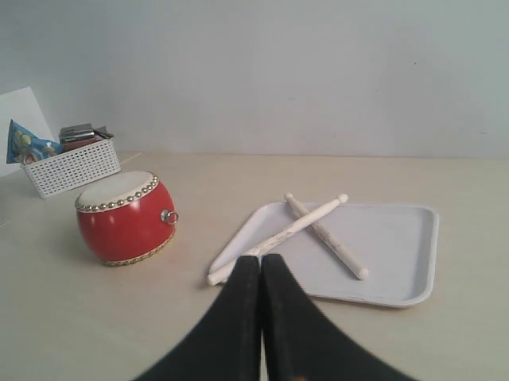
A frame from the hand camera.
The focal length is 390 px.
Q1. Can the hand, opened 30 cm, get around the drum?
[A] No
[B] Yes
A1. B

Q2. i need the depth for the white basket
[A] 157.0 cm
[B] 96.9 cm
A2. B

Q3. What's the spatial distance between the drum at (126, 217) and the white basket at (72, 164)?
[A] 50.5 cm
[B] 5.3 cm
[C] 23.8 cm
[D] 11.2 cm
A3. A

